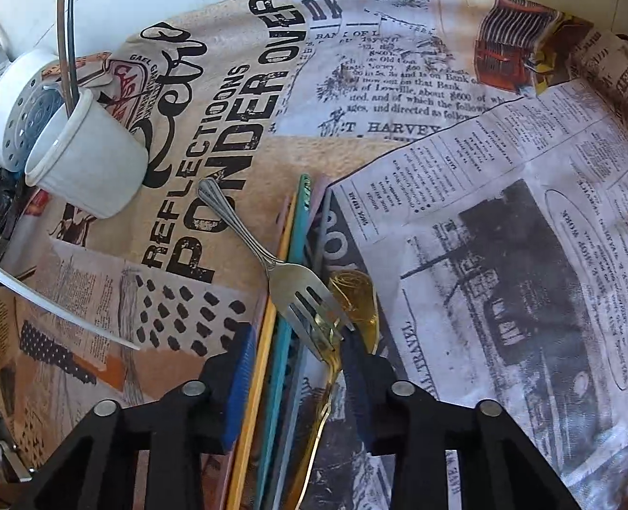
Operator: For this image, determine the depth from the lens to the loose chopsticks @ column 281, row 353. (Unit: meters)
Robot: ~0.141 meters.
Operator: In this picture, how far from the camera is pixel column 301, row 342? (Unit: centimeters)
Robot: ~14.3 centimeters.
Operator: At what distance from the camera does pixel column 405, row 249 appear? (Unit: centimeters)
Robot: ~15.0 centimeters.
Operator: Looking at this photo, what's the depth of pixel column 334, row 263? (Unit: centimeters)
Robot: ~15.8 centimeters.
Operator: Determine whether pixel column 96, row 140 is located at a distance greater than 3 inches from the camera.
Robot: Yes.
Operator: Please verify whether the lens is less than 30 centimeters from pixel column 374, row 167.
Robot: Yes.
